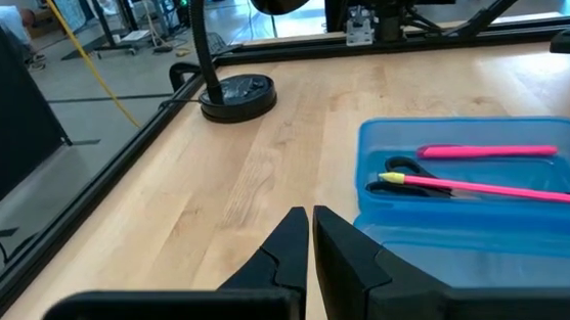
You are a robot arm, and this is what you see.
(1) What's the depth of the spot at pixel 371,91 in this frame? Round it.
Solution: About 53 cm
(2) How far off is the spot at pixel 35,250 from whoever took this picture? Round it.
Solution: About 32 cm
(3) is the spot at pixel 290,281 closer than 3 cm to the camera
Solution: No
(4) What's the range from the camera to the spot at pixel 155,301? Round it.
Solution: About 4 cm
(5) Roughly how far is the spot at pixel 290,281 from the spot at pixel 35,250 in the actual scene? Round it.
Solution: About 37 cm
